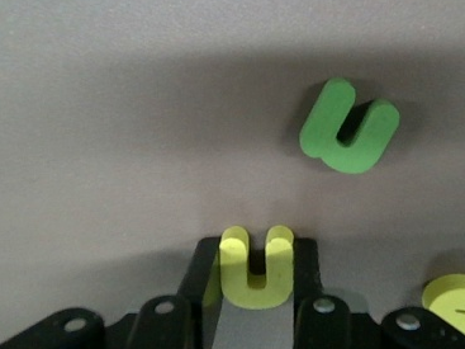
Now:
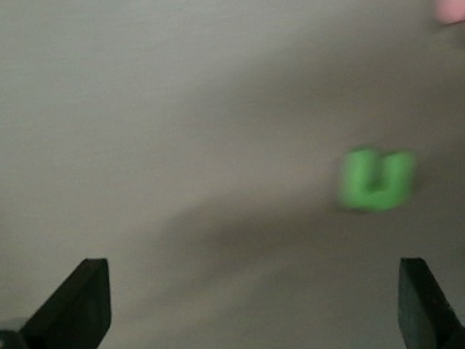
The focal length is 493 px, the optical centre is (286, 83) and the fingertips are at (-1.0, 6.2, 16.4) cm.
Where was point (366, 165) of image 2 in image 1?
[348, 105]
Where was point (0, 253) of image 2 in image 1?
out of view
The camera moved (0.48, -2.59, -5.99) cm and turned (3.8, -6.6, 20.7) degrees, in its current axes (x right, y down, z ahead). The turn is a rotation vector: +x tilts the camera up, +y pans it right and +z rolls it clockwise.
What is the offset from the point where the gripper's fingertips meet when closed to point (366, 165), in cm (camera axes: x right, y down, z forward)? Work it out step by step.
Match in image 1: (348, 105)
Lens distortion: small
With the camera's turn undone = (348, 105) rotated by (-3.8, 6.6, -20.7) degrees = (416, 104)
Disparity in y = 104 - 165 = -61 px
Pixels from centre = 104 - 83 = 21 px
Depth = (focal length × move down - pixels from centre × move ahead) / disparity = (493 × (-2.59) - 21 × (-5.99)) / (-61) = (-1276.87 - (-125.79)) / (-61) = -1151.08 / (-61) = 18.9 cm
Right of the camera = (x - centre x) × depth / focal length = (366 - 286) × 18.9 / 493 = 3.1 cm
Down from the camera = (y - centre y) × depth / focal length = (165 - 83) × 18.9 / 493 = 3.1 cm
From the fingertips = (right, down, depth) - fingertips = (3.1, 3.1, 18.9) - (-1.0, 6.2, 16.4) = (4.1, -3.1, 2.5) cm
Would closing now pinch that exact spot? no
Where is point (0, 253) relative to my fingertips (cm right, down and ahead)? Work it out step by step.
Match in image 1: out of view, so can't triangulate
Depth ≈ 21.4 cm
Right of the camera ≈ -12.6 cm
Down from the camera ≈ 7.5 cm
From the fingertips = (right, down, depth) - fingertips = (-12.6, 7.5, 21.4) - (-1.0, 6.2, 16.4) = (-11.6, 1.3, 5.0) cm
Would closing now pinch that exact spot? no
